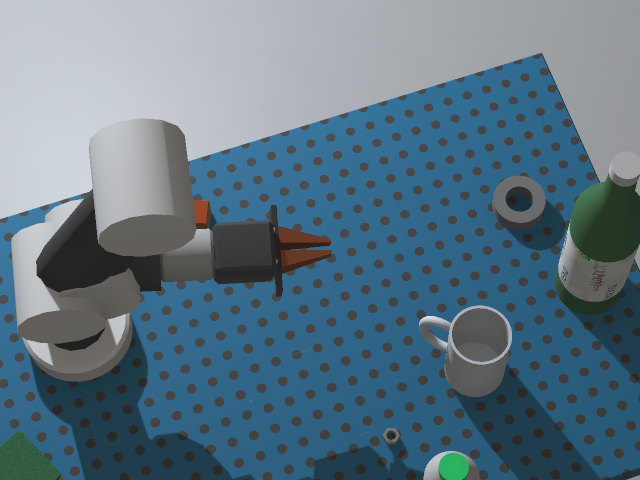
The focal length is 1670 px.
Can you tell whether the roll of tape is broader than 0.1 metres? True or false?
False
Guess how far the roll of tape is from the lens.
1.92 metres
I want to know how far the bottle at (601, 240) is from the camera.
1.69 metres
